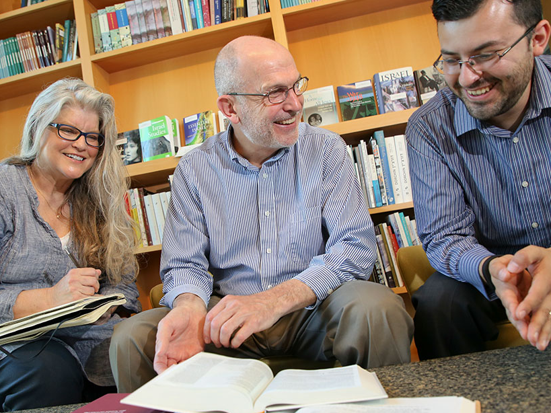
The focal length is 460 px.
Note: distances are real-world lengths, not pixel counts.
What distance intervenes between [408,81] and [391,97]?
10cm

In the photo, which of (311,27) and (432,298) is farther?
(311,27)

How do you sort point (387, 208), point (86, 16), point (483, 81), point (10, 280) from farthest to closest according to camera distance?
point (86, 16)
point (387, 208)
point (10, 280)
point (483, 81)

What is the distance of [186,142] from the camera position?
2328mm

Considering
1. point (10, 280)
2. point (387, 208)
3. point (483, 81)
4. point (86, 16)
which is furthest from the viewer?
point (86, 16)

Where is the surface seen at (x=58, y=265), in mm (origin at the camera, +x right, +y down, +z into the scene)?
(-683, 185, 1452)

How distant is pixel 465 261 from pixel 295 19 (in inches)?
63.7

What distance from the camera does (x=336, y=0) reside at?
2155 mm

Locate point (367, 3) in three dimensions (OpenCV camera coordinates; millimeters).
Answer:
(448, -989, 2251)

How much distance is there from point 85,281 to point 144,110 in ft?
4.73

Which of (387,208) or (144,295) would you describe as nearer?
(387,208)

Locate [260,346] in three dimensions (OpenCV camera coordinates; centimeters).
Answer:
(-4, 38, 126)

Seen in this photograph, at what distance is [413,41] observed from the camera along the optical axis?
2321 millimetres

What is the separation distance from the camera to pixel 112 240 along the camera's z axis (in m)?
1.55

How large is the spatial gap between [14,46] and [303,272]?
7.24 feet

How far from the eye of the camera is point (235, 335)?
102 cm

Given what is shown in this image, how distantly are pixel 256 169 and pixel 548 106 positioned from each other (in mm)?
817

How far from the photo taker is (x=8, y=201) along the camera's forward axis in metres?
1.42

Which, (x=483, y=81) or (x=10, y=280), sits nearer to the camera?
(x=483, y=81)

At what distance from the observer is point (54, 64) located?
7.99 feet

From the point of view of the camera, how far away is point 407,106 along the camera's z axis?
209cm

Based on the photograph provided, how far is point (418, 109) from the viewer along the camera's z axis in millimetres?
1383

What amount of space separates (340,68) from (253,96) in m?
1.05
